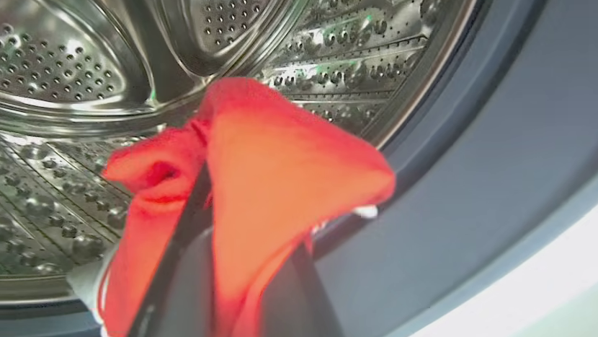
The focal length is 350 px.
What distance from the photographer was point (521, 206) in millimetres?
175

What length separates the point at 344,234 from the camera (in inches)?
9.17

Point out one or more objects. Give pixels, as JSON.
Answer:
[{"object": "red garment", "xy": [274, 167]}]

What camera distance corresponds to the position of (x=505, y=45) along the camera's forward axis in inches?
6.99

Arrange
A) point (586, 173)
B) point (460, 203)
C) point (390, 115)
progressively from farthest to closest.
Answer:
point (390, 115), point (460, 203), point (586, 173)

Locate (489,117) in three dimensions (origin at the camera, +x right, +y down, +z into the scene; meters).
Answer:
(0.092, -0.025, 0.188)

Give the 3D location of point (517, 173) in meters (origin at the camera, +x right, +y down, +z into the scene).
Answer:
(0.098, 0.002, 0.177)

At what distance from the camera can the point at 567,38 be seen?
0.152 metres

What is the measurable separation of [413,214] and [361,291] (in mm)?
53

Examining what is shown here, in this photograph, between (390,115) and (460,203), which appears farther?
(390,115)

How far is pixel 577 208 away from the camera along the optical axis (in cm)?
15.8

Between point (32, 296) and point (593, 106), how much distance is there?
0.281 m

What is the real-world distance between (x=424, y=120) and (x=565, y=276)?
126mm

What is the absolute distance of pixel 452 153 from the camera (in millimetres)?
204

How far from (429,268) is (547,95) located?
98 mm

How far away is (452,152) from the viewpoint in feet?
0.668

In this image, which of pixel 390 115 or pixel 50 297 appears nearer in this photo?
pixel 50 297

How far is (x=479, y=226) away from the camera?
0.622 ft
